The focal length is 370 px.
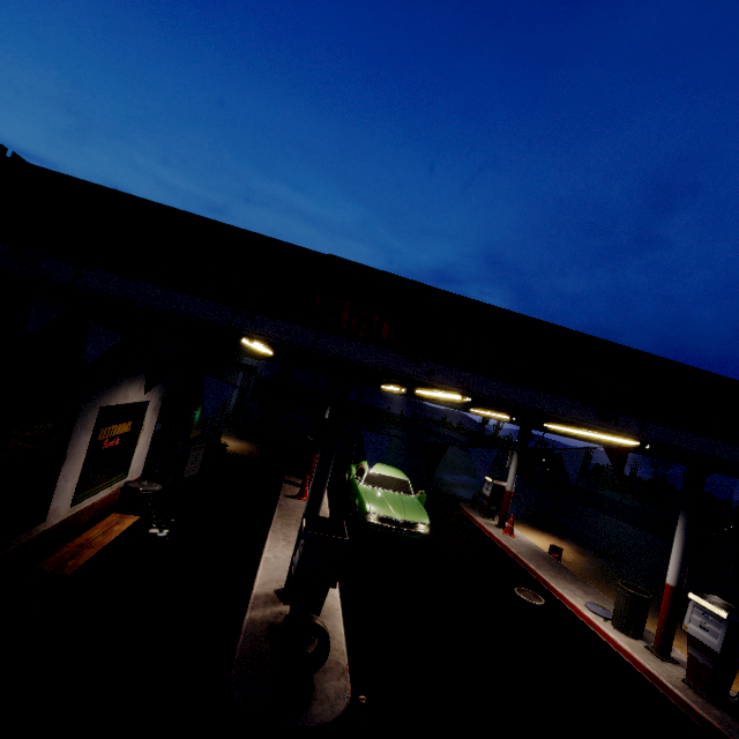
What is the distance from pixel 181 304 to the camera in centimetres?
290

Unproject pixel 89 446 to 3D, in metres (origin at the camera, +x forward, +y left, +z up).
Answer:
(5.73, 4.34, -1.19)

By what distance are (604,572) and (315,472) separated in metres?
11.3

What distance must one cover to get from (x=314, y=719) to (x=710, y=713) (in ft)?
21.5

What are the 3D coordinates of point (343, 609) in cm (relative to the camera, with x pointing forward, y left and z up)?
(651, 46, -422)

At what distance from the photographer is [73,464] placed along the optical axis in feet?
17.9

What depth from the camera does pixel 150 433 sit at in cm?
804

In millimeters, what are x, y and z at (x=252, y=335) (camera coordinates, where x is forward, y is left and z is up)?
(2975, 944, 274)

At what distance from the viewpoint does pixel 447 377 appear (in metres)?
3.22

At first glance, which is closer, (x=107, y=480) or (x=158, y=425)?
(x=107, y=480)

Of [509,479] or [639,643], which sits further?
[509,479]

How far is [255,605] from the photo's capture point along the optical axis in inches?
224

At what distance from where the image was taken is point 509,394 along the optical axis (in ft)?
10.8

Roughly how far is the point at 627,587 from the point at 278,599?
770cm

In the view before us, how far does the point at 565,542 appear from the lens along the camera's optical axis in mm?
14109

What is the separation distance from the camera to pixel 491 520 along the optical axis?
14195mm

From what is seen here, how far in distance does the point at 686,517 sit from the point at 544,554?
17.2 ft

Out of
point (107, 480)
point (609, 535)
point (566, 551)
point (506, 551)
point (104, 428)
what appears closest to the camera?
point (104, 428)

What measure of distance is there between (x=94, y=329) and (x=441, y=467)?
25503 mm

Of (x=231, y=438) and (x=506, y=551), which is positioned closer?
(x=506, y=551)

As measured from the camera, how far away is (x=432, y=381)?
10.5ft

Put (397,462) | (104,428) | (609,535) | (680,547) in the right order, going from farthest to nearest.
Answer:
1. (397,462)
2. (609,535)
3. (680,547)
4. (104,428)

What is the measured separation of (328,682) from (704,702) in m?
6.50
